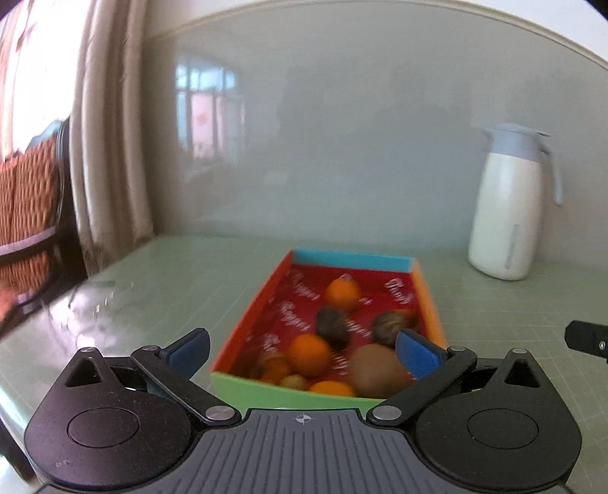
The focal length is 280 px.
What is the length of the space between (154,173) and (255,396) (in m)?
0.660

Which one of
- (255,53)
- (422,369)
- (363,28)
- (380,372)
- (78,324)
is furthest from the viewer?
(255,53)

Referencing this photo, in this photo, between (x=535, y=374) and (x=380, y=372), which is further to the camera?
(x=380, y=372)

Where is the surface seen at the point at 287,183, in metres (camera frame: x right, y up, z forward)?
(-0.034, 0.162, 0.570)

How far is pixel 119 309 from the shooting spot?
1.090ft

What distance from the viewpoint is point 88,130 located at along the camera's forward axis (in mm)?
458

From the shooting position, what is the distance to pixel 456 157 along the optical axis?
467mm

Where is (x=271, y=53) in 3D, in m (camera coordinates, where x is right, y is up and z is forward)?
(-0.069, 0.432, 0.470)

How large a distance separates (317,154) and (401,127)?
17.3cm

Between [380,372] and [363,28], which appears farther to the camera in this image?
[363,28]

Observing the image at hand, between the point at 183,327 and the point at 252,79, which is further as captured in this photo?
the point at 252,79

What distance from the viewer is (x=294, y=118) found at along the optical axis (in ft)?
1.694

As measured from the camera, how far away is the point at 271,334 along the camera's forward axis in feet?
0.989

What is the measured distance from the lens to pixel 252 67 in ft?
1.607

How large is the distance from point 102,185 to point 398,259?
647 millimetres

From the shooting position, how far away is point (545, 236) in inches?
18.04

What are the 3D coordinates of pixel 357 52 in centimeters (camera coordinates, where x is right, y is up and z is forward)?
(10.2, 40.7, 43.5)

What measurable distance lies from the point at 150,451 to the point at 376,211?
0.552m

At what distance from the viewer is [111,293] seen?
0.371 meters

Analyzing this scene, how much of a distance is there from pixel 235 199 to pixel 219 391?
498 millimetres

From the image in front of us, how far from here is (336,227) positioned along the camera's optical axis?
0.578 metres

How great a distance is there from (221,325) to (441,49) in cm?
61.0

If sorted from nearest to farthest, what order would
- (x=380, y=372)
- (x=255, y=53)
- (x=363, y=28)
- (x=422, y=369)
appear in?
(x=422, y=369) → (x=380, y=372) → (x=363, y=28) → (x=255, y=53)
